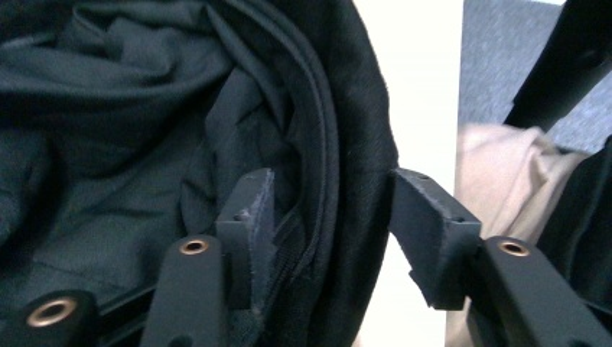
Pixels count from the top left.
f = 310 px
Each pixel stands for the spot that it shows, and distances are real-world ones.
The estimated distance from the spot at (211, 51) to the spot at (388, 194) is 0.110 m.
Measured from the camera, the closer of the spot at (244, 289) and the spot at (155, 220) is the spot at (244, 289).
The estimated depth of the spot at (413, 252) from the camera is 0.084 m.
Compared with the spot at (388, 194), the spot at (211, 51) is farther from the lens by 0.053 m.
